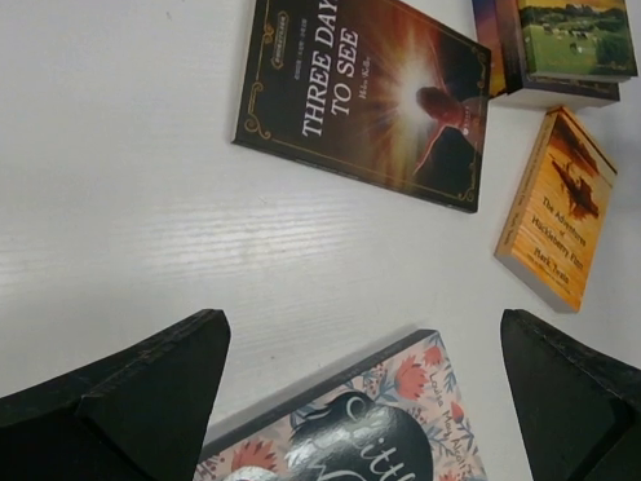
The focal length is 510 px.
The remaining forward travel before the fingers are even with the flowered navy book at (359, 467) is two centimetres.
